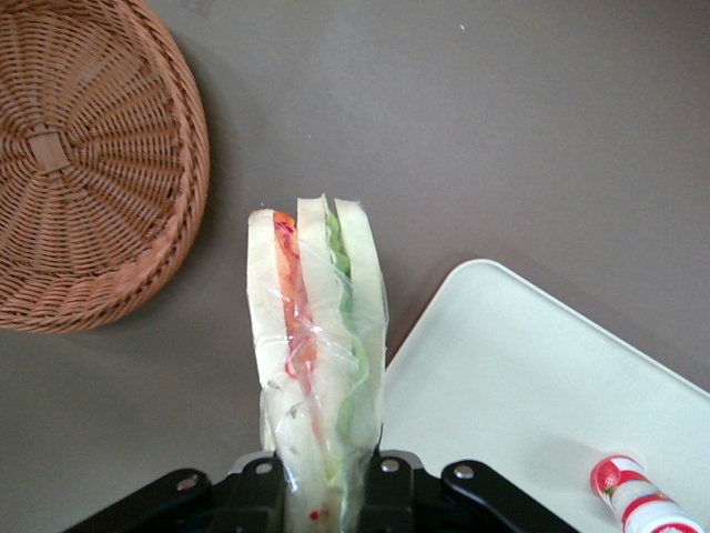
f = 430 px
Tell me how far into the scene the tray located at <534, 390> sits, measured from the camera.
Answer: 40.3 cm
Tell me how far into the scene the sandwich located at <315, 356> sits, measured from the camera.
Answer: 12.8 cm
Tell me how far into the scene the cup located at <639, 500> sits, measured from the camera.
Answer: 35.8 cm
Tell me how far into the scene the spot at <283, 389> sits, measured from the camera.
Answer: 12.6 cm
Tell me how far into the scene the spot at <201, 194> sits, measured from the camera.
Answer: 32.4 cm
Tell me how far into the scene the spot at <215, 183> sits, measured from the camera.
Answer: 37.7 cm
